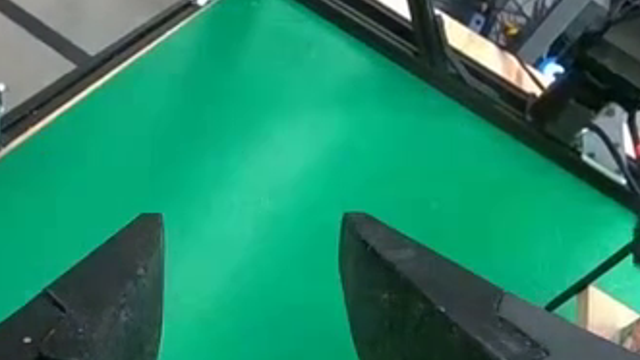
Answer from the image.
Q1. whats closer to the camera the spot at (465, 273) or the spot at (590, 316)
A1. The spot at (465, 273).

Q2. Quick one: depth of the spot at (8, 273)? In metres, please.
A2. 0.337 metres.

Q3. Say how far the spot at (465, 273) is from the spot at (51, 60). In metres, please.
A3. 1.825 metres.

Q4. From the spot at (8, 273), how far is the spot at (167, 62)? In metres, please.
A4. 0.248 metres.

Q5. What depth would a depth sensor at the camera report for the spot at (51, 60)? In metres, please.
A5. 1.697 metres.

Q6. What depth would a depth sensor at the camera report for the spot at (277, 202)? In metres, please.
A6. 0.477 metres.

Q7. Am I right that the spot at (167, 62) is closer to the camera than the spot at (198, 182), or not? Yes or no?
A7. No.

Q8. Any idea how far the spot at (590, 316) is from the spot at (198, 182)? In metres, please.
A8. 0.288 metres.

